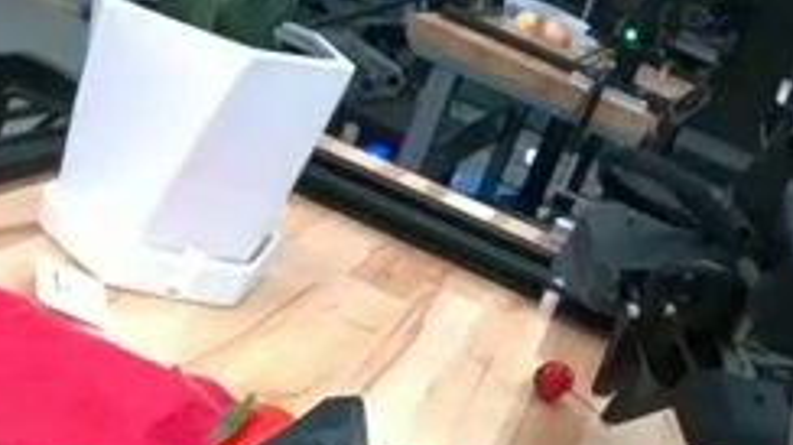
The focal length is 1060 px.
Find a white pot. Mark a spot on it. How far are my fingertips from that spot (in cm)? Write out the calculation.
Where the fingertips would meet: at (576, 437), depth ~ 11.0 cm
White pot: at (203, 108), depth ~ 51.5 cm
Forward = object depth - fingertip depth = 51.5 - 11.0 = 40.5 cm
Right of the fingertips ~ -14.5 cm
Down from the fingertips ~ -9.0 cm
Distance = sqrt(forward**2 + right**2 + down**2) = sqrt(40.5**2 + (-14.5)**2 + (-9.0)**2) = 43.9 cm
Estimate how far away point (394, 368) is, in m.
0.586
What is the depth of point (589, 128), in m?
2.008
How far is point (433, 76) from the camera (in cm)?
210.5
